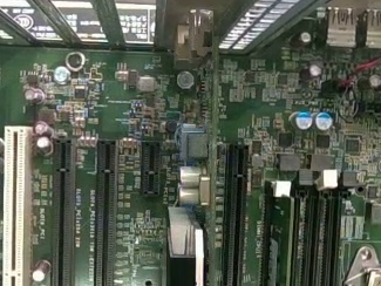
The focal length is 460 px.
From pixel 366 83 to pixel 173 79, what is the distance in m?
0.091

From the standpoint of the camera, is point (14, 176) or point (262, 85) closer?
point (14, 176)

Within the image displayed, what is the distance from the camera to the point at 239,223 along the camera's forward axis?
0.733 feet

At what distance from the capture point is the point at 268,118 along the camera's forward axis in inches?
8.89

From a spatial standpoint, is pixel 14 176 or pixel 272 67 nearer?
pixel 14 176

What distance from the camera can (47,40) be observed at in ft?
0.673

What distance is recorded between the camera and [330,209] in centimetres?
22.7

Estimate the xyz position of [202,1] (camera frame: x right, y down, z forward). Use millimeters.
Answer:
(3, -41, 137)

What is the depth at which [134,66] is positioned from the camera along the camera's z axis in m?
0.220

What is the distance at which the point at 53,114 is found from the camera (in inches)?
8.51

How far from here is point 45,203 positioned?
0.215 metres

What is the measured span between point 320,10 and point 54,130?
13.1 cm

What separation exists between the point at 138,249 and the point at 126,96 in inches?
2.90

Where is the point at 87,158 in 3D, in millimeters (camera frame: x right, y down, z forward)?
(-49, 8, 218)

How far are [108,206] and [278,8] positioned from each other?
12.4 centimetres

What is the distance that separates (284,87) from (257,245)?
78 millimetres

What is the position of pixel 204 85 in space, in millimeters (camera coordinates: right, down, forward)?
(6, -27, 221)

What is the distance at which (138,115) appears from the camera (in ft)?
0.722

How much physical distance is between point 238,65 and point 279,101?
2.6cm

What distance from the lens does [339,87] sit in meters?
0.224
